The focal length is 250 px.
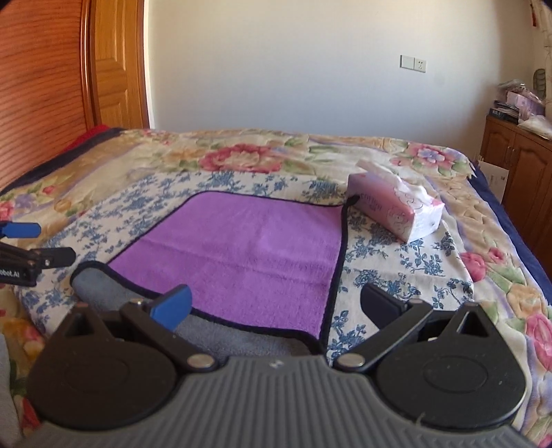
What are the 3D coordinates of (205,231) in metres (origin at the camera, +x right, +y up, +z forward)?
(-0.105, -0.008, 0.367)

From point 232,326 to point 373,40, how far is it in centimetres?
167.6

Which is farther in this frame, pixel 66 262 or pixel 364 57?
pixel 364 57

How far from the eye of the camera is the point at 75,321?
0.208 ft

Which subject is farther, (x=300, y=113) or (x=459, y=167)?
(x=300, y=113)

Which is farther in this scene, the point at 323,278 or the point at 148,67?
the point at 148,67

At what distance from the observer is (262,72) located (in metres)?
1.464

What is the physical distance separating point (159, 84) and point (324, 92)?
128.3 cm

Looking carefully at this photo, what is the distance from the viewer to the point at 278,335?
204 millimetres

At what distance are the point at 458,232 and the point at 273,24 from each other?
1.599 m

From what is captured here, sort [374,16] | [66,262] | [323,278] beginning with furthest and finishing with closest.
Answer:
[374,16] > [323,278] > [66,262]

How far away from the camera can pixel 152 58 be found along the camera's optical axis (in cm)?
153.0

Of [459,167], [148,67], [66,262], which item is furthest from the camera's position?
[148,67]

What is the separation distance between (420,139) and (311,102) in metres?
0.758

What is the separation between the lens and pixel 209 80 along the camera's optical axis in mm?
1562

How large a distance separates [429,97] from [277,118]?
1029mm

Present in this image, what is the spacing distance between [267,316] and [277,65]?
1626 millimetres

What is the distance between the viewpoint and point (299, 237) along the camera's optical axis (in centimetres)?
35.4

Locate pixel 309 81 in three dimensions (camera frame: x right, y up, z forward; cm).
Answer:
(20.9, 91.3, 143.2)

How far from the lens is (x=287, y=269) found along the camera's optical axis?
29.7 cm

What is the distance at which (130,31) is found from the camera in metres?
1.253

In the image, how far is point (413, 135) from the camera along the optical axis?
55.93 inches

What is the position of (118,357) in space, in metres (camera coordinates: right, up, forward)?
(-0.041, -0.034, 0.050)
